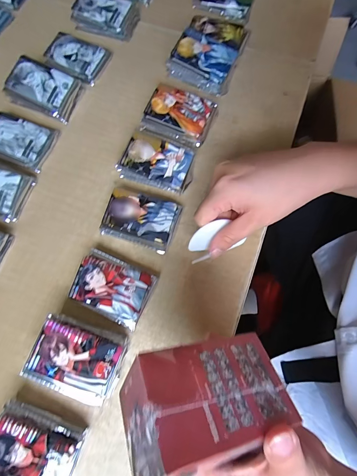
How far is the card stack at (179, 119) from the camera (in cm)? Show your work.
Edges: (147, 103), (210, 127)
Actual span ~ 9.3 cm
Span in pixels = sqrt((210 - 147)**2 + (127 - 103)**2) = 67 px
Focal length ~ 280 px
Depth = focal length * actual span / span in pixels = 280 * 9.3 / 67 = 38.9 cm
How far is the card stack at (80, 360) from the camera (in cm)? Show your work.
Edges: (35, 342), (119, 378)
Actual span ~ 9.9 cm
Span in pixels = sqrt((119 - 35)**2 + (378 - 342)**2) = 91 px
Depth = focal length * actual span / span in pixels = 280 * 9.9 / 91 = 30.5 cm
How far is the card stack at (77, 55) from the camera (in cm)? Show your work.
Edges: (51, 42), (103, 69)
Actual span ~ 9.1 cm
Span in pixels = sqrt((103 - 51)**2 + (69 - 42)**2) = 59 px
Depth = focal length * actual span / span in pixels = 280 * 9.1 / 59 = 43.2 cm
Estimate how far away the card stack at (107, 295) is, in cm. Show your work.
Edges: (76, 272), (145, 304)
Actual span ~ 9.0 cm
Span in pixels = sqrt((145 - 76)**2 + (304 - 272)**2) = 76 px
Depth = focal length * actual span / span in pixels = 280 * 9.0 / 76 = 33.2 cm
